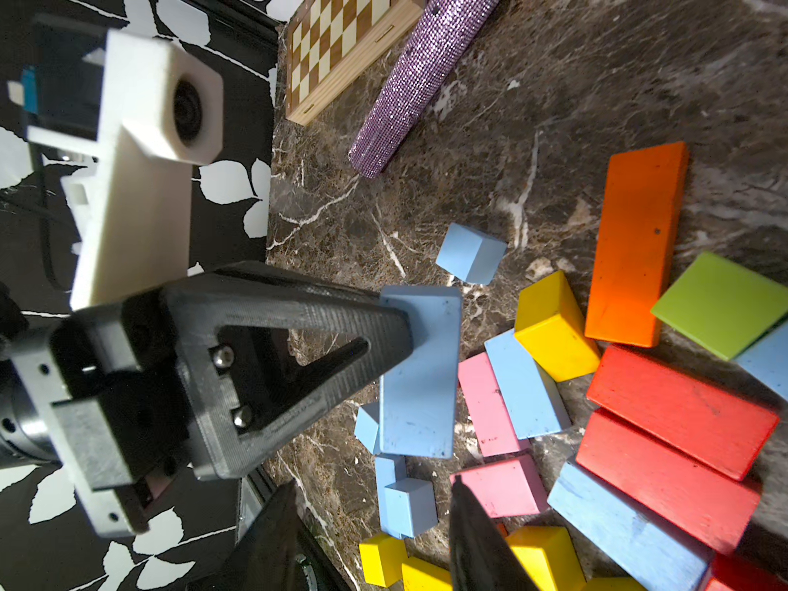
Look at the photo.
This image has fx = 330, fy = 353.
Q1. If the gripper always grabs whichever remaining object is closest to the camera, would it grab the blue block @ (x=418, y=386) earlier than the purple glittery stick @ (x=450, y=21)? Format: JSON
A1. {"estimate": "yes"}

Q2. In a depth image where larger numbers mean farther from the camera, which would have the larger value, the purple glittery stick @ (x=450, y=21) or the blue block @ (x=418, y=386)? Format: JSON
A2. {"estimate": "the purple glittery stick"}

